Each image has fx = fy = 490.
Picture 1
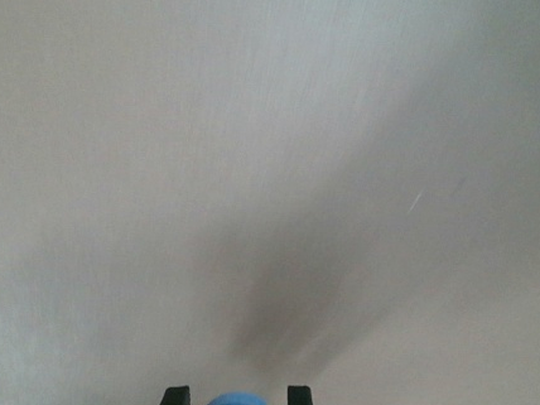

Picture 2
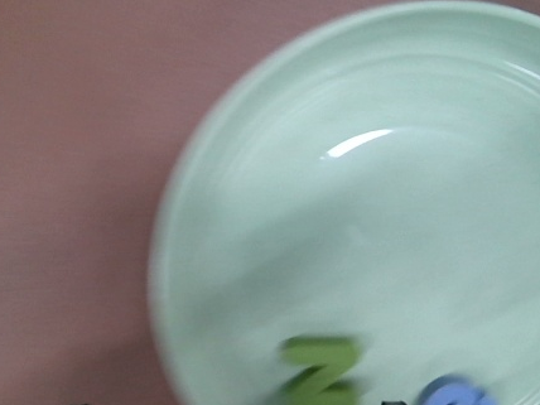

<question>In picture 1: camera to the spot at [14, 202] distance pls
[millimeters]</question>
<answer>186 millimeters</answer>
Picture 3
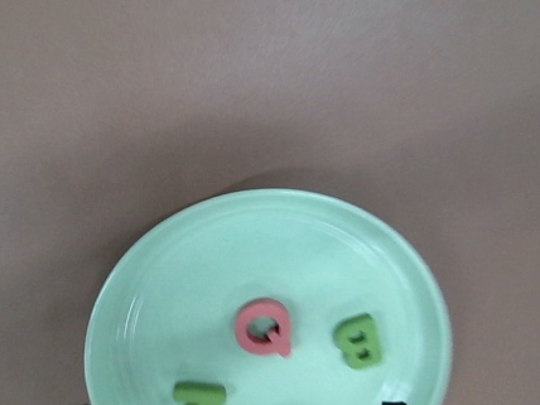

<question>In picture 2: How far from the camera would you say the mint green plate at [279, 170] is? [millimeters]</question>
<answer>190 millimeters</answer>
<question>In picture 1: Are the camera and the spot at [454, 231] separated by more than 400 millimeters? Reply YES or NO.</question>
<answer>NO</answer>
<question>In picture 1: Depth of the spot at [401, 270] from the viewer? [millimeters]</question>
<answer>196 millimeters</answer>
